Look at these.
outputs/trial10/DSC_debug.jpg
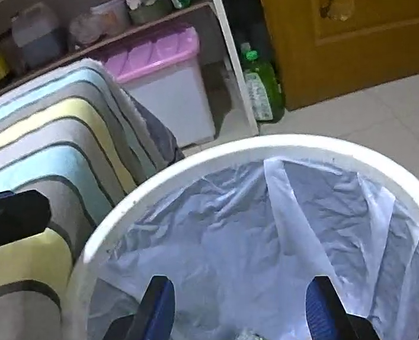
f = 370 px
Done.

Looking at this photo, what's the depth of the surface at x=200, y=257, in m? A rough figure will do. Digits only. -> 0.31
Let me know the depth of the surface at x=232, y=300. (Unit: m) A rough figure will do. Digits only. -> 0.33
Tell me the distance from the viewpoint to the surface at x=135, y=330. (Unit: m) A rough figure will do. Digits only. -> 0.09
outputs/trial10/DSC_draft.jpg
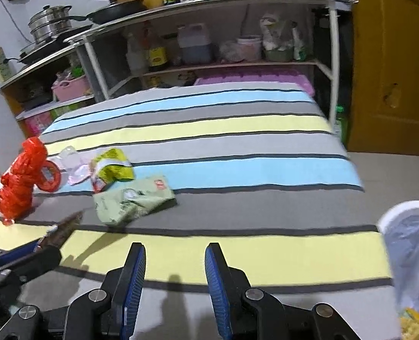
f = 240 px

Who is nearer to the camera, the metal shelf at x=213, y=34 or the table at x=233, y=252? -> table
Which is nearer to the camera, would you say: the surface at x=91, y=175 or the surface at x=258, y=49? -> surface at x=91, y=175
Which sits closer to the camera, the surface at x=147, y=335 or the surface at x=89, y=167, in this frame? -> surface at x=147, y=335
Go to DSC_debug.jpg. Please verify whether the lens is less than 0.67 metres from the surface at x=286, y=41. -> Nope.
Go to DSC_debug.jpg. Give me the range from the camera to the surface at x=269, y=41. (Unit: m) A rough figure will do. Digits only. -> 1.09
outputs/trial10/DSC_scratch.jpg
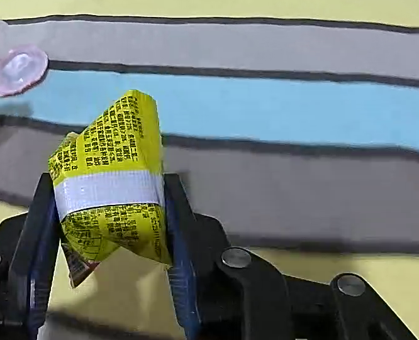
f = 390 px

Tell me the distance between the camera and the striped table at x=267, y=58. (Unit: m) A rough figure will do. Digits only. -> 0.23
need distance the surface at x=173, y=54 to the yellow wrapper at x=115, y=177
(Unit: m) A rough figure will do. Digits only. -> 0.16
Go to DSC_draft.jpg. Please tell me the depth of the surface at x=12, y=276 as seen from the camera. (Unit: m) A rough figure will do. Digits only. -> 0.10
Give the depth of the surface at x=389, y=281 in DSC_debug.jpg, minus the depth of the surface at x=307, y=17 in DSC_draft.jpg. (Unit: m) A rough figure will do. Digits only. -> -0.73
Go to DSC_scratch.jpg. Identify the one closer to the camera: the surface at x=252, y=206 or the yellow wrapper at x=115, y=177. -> yellow wrapper at x=115, y=177
